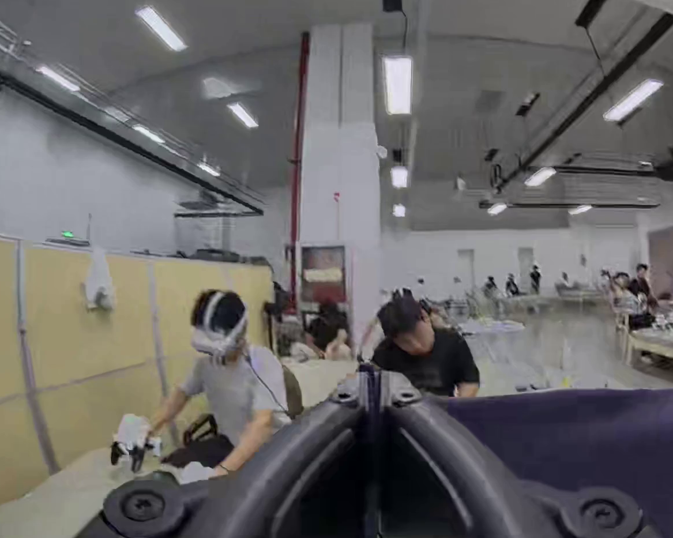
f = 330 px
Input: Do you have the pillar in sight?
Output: Yes.
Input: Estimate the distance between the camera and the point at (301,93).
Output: 455 cm.
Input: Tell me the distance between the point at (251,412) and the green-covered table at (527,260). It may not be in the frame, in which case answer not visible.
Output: not visible
